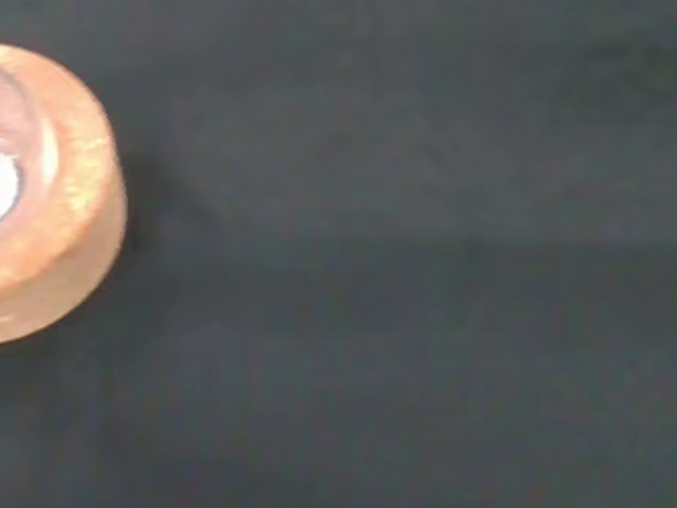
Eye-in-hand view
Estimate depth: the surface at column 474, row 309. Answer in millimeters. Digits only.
340

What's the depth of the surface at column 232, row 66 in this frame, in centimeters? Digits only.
37.4

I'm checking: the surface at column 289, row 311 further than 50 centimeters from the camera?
no

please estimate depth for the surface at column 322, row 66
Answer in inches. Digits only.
14.8

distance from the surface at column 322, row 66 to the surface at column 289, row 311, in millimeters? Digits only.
84

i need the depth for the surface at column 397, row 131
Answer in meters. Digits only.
0.366

